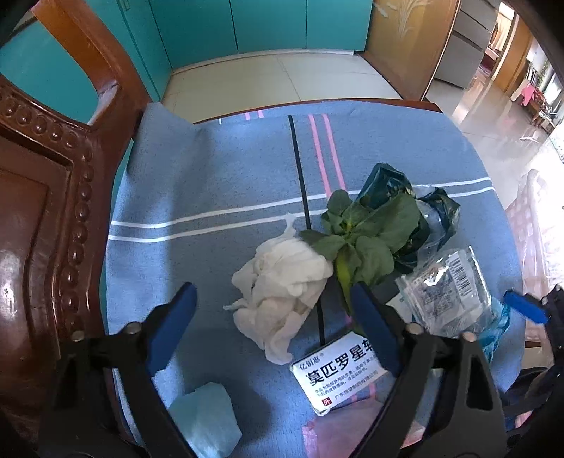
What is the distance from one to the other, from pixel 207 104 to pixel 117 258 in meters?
0.933

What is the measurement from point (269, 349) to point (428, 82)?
46.16 inches

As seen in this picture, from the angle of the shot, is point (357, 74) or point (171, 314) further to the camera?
point (357, 74)

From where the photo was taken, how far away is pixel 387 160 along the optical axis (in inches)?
7.08

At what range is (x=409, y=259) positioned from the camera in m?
0.122

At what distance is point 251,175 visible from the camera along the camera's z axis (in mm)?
184

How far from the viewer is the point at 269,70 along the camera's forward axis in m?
0.954

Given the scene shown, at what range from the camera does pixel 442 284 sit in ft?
0.390

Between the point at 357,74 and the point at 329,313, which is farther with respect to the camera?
the point at 357,74

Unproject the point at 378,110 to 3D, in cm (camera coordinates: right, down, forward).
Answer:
(12.1, -13.4, 20.1)

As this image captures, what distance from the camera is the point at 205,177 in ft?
0.616

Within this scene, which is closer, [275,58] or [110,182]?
[110,182]

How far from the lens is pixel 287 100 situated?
84.5 cm

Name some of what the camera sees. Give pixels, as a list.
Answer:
- clear plastic sachet (446, 287)

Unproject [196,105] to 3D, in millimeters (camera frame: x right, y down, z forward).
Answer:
(-362, -570, 860)

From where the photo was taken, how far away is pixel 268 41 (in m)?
0.943

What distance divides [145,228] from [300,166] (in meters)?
0.150

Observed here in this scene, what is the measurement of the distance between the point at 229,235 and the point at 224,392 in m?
0.119
